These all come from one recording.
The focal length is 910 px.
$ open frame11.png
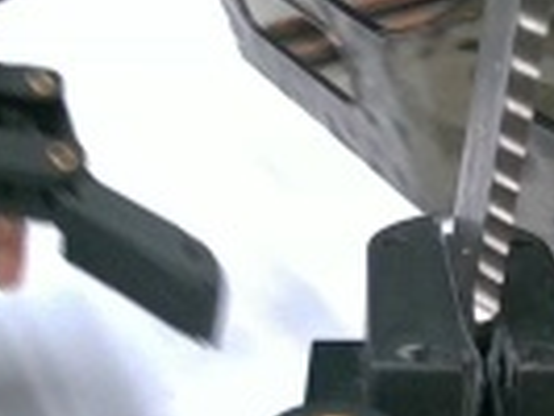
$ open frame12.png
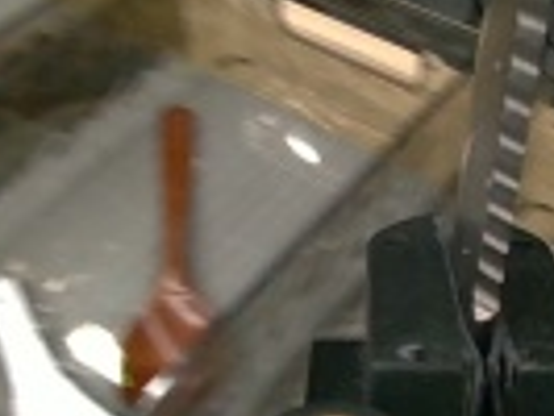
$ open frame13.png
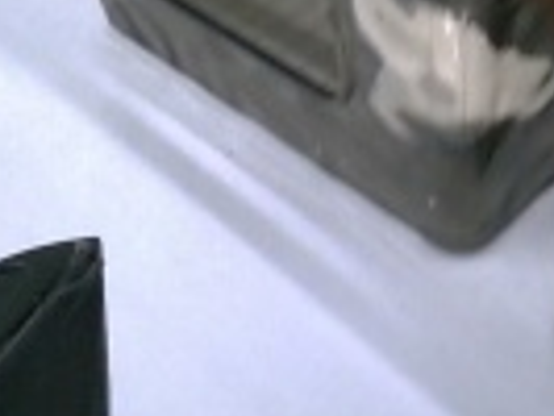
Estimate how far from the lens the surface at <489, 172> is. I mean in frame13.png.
19.8 centimeters
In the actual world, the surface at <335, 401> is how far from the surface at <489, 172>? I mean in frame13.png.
6.1 centimeters
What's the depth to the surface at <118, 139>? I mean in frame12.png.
44.7 centimeters
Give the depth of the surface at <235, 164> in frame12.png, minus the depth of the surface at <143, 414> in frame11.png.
15.7 centimeters
